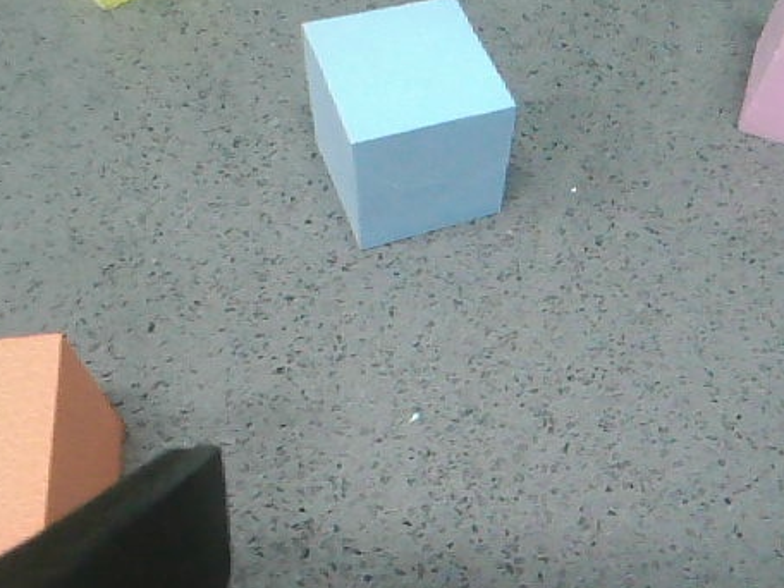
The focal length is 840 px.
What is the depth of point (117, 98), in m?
0.355
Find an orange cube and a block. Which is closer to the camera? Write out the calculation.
Orange cube: at (42, 434), depth ≈ 21.4 cm
Block: at (413, 107), depth ≈ 28.7 cm
Compare the depths: 21.4 < 28.7
Closer: orange cube
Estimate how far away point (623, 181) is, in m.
0.360
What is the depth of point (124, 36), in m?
0.374
